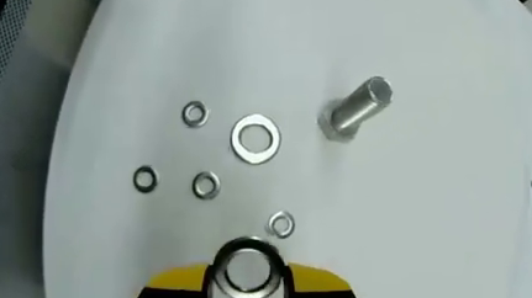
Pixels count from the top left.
Query: Planning a pinch grasp on the small washer located at (256, 118): how wide is it? (Unit: cm)
Result: That'd be about 3.5 cm.
Query: Tell me the distance from the viewpoint to the small washer located at (256, 118). (Unit: cm)
Result: That's 19.0 cm.
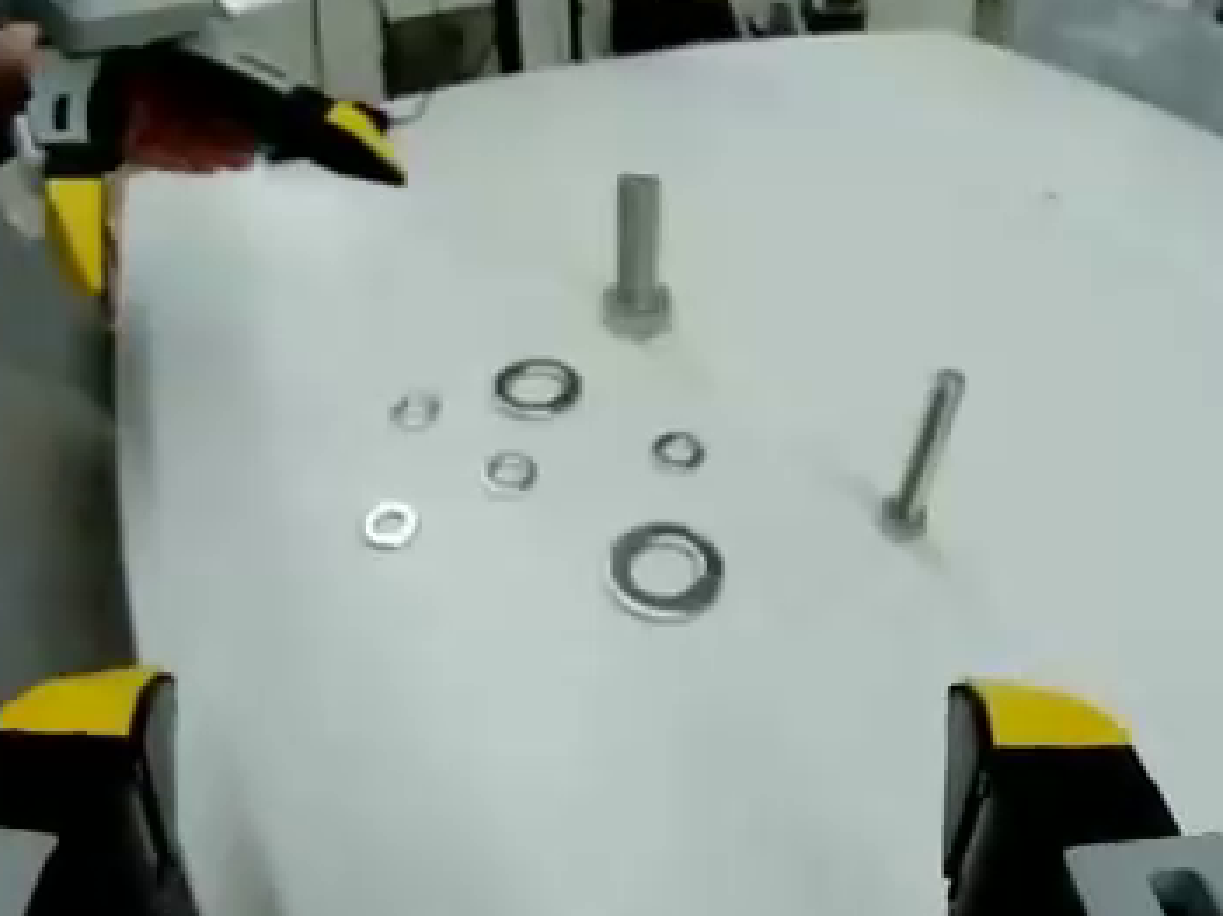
Query: Tell me the distance from the viewpoint to the small washer located at (663, 534). (Unit: cm)
Result: That's 22.5 cm.
